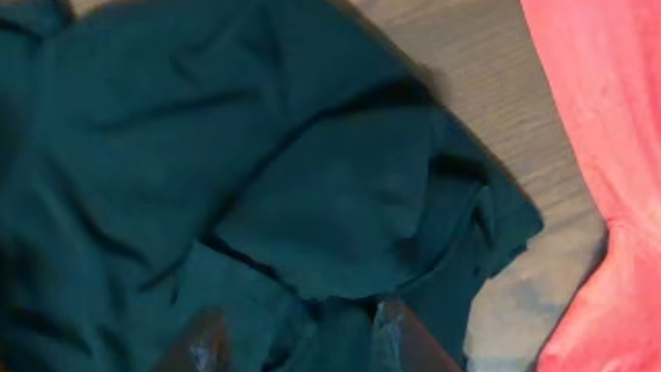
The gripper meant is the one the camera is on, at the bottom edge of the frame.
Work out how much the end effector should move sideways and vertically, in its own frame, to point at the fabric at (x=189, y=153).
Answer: Left 0.075 meters, down 0.147 meters.
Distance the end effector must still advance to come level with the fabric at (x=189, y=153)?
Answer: Roughly 0.335 meters.
